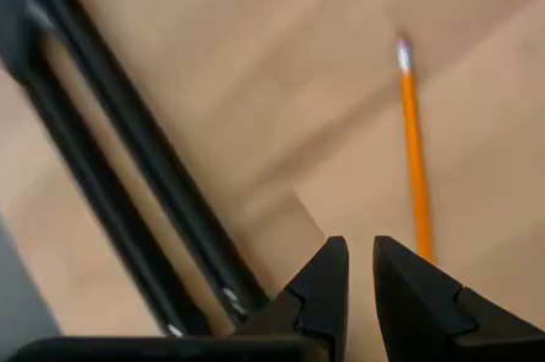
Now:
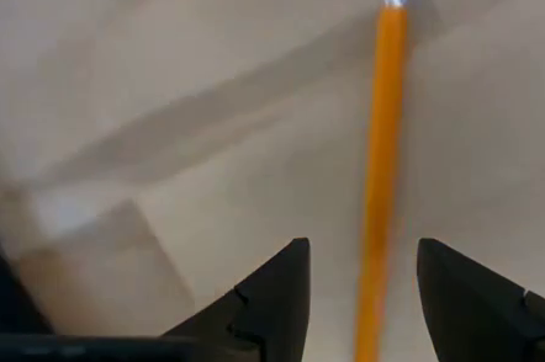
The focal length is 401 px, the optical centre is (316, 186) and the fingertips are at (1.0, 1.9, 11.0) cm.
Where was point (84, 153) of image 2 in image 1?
[267, 168]
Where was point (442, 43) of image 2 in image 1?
[433, 83]
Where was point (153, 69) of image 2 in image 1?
[297, 121]
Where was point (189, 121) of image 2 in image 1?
[317, 142]
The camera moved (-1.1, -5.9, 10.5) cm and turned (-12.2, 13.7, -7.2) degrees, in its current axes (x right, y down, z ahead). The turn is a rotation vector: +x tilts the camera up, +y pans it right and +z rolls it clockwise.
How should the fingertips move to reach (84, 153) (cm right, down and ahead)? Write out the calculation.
In image 1: (267, 168)
Lens distortion: small
Without the rotation = (267, 168) rotated by (12.2, -13.7, 7.2) degrees = (170, 63)
Disparity in y = 63 - 153 = -90 px
Pixels from centre = 63 - 186 = -123 px
Depth = (focal length * move down - pixels from centre * move ahead) / disparity = (401 * (-5.9) - (-123) * 10.5) / (-90) = (-2365.9 - (-1291.5)) / (-90) = -1074.4 / (-90) = 11.9 cm
Right of the camera = (x - centre x) * depth / focal length = (84 - 316) * 11.9 / 401 = -6.9 cm
Down from the camera = (y - centre y) * depth / focal length = (153 - 186) * 11.9 / 401 = -1.0 cm
Offset = (right, down, depth) - fingertips = (-6.9, -1.0, 11.9) - (1.0, 1.9, 11.0) = (-7.9, -2.9, 0.9) cm
Between the fingers? no
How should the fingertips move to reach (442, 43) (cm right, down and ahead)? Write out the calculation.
In image 1: (433, 83)
Lens distortion: small
Without the rotation = (433, 83) rotated by (12.2, -13.7, 7.2) degrees = (357, 3)
Disparity in x = 357 - 442 = -85 px
Pixels from centre = 357 - 316 = 41 px
Depth = (focal length * move right - pixels from centre * move ahead) / disparity = (401 * (-1.1) - 41 * 10.5) / (-85) = (-441.1 - 430.5) / (-85) = -871.6 / (-85) = 10.3 cm
Right of the camera = (x - centre x) * depth / focal length = (442 - 316) * 10.3 / 401 = 3.2 cm
Down from the camera = (y - centre y) * depth / focal length = (43 - 186) * 10.3 / 401 = -3.7 cm
Offset = (right, down, depth) - fingertips = (3.2, -3.7, 10.3) - (1.0, 1.9, 11.0) = (2.2, -5.6, -0.7) cm
Between the fingers? no
